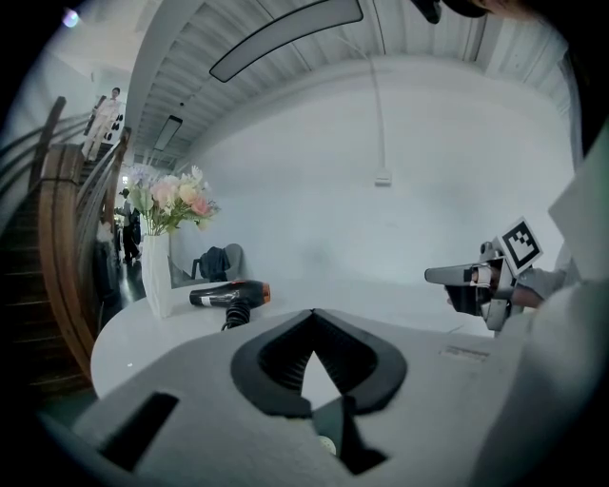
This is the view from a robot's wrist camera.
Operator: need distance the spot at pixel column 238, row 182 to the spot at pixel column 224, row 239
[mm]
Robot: 614 millimeters
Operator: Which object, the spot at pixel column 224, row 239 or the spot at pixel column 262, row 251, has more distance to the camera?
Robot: the spot at pixel column 224, row 239
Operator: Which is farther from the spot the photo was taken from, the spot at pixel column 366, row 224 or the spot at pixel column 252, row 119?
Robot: the spot at pixel column 252, row 119
